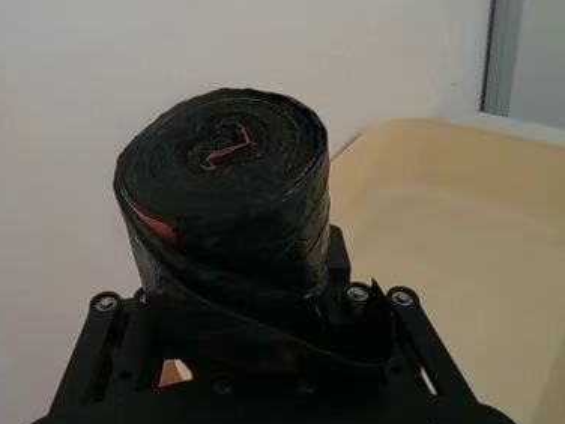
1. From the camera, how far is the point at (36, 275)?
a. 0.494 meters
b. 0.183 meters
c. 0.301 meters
c. 0.301 meters
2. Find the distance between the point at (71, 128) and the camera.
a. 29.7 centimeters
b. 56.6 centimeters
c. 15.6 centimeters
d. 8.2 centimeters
a. 29.7 centimeters
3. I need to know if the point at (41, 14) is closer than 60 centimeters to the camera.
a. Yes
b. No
a. Yes
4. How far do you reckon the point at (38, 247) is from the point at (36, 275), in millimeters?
16 millimeters
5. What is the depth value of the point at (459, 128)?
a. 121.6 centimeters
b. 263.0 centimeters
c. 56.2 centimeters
c. 56.2 centimeters
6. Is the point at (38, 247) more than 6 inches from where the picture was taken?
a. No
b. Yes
b. Yes
